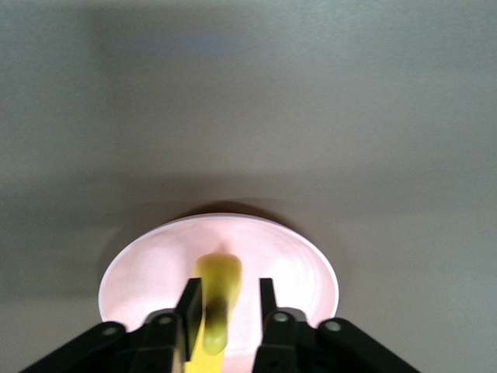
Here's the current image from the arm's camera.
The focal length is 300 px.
**How far does the pink plate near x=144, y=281 sit to either side of the jaws?**
With respect to the gripper tips, the lateral displacement of the pink plate is 3.0 inches to the left.

**How far away from the viewer does the pink plate sit?**
The distance between the lens and the pink plate is 9.8 inches.

